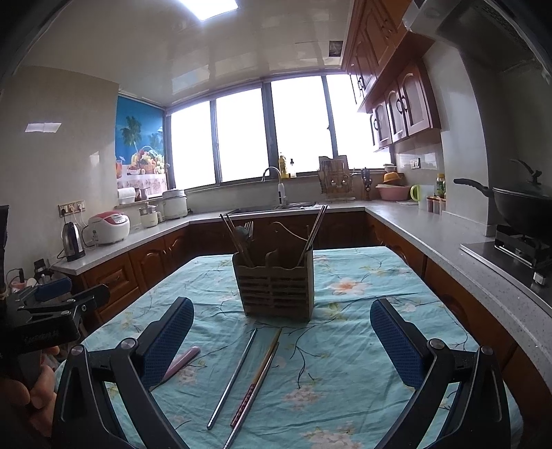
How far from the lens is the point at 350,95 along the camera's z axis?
170.8cm

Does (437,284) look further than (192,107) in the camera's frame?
No

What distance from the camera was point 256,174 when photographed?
2.03m

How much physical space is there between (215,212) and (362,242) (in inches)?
50.26

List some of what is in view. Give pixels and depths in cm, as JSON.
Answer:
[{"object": "pink knife handle", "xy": [183, 361], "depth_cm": 26.8}]

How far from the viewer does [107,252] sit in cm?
83.9

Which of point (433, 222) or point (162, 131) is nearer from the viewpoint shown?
point (433, 222)

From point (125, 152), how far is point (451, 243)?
2.35 meters

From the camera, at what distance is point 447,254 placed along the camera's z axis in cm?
41.4

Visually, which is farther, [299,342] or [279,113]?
[279,113]

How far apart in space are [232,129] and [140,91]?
1116 millimetres

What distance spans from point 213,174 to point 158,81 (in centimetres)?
119.9

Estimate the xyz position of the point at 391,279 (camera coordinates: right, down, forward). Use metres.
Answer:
(0.271, 0.106, 0.459)

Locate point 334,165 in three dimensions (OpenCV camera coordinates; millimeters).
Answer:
(451, -587, 1650)

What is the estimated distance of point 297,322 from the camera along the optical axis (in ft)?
1.20

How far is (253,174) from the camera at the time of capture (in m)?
2.04

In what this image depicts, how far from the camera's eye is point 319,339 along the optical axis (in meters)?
0.31

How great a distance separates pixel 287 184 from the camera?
1.90 m
